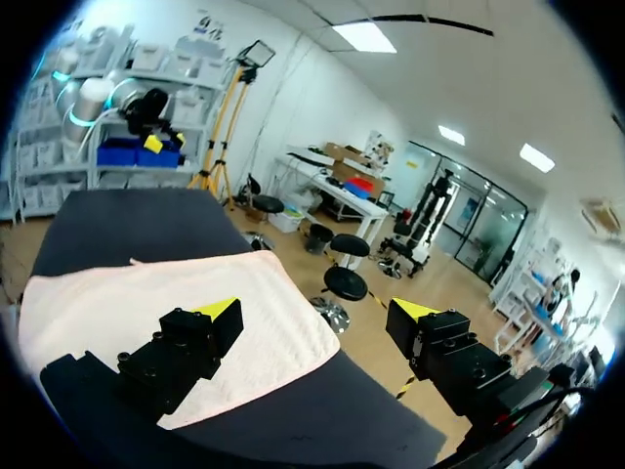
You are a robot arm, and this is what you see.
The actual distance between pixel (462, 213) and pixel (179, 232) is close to 487 centimeters.
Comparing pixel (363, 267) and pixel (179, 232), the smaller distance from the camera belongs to pixel (179, 232).
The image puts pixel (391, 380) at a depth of 104 centimeters.
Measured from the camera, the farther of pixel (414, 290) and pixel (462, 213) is pixel (462, 213).
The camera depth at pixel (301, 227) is 259 centimeters.
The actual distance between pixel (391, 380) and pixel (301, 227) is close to 200 centimeters.
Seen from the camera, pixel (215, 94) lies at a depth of 140 centimeters.
